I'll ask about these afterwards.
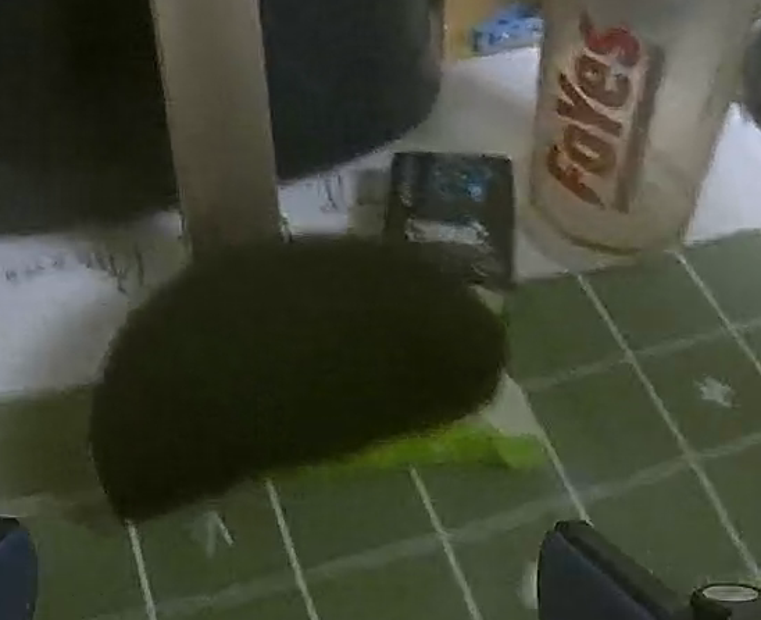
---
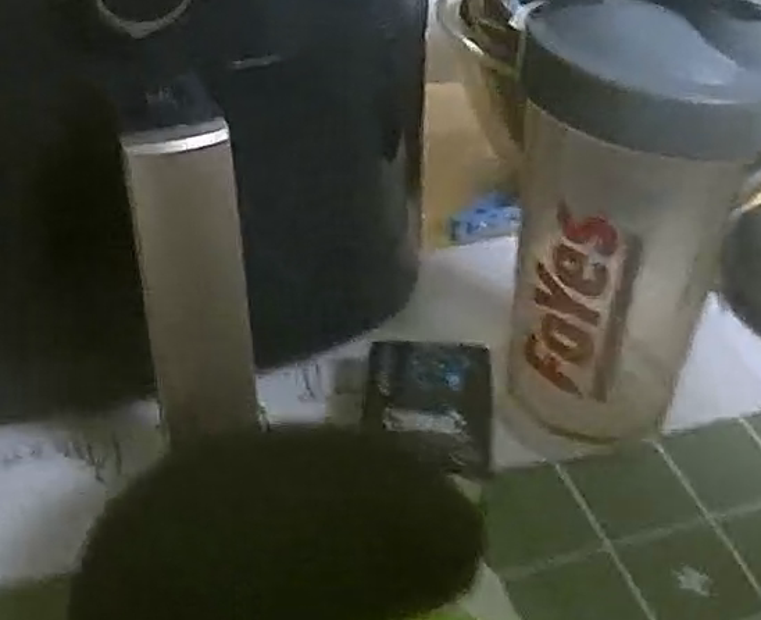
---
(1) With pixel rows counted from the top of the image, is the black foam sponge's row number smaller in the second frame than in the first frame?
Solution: no
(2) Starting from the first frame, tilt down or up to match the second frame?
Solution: up
